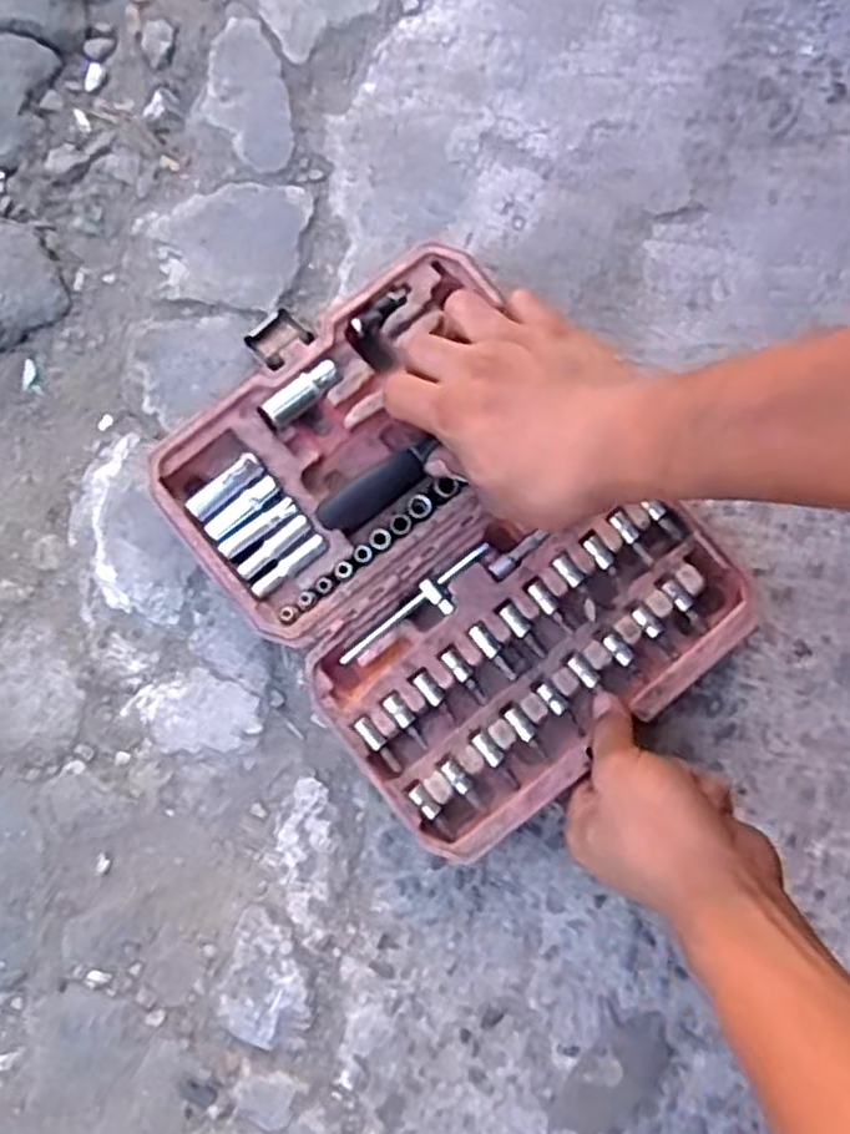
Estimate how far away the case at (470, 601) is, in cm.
53.1
